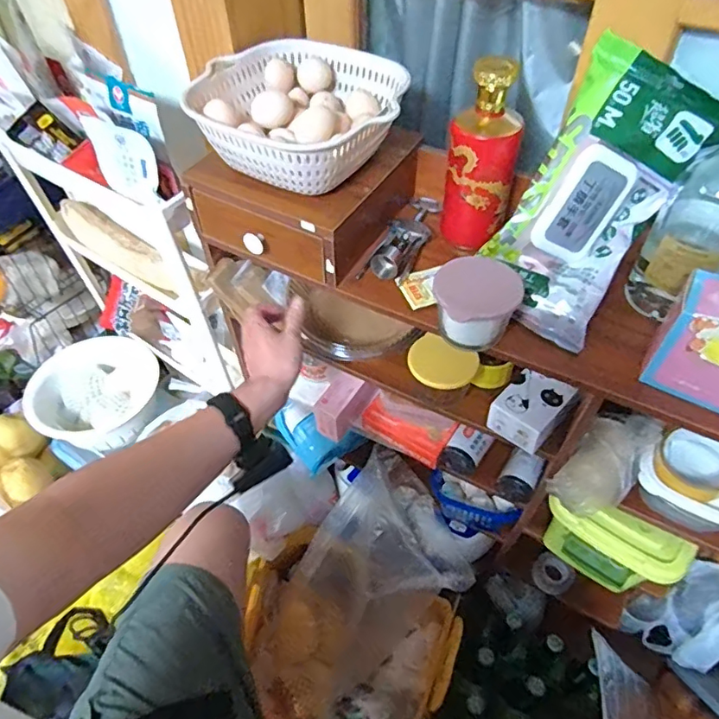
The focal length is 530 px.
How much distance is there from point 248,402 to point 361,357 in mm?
219

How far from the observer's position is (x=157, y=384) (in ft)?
3.691

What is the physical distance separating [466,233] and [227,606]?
1.851ft

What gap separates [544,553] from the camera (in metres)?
1.012

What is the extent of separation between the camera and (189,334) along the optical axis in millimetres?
1184

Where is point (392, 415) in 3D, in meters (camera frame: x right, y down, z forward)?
(0.055, 0.092, 0.867)

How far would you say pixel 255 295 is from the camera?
31.13 inches

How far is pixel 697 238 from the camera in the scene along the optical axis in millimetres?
582

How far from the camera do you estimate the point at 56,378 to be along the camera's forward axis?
3.709 feet

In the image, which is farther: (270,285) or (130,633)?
(270,285)

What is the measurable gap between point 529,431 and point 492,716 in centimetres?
70.6

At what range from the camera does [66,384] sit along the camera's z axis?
1.141 meters

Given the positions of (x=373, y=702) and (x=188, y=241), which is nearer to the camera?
(x=373, y=702)

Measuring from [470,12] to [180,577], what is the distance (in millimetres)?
828

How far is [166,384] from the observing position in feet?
3.636

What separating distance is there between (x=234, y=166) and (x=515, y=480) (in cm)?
58.0

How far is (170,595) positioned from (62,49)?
3.000ft

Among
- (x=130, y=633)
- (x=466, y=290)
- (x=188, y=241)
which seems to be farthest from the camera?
(x=188, y=241)

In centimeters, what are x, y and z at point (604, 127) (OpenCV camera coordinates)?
(25.4, -24.1, 54.6)

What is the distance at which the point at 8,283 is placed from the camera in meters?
1.110

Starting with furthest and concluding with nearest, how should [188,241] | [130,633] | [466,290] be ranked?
[188,241] > [130,633] > [466,290]

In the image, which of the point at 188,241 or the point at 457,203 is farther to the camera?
the point at 188,241

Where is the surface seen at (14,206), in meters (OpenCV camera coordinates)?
(-0.698, -0.308, 1.063)
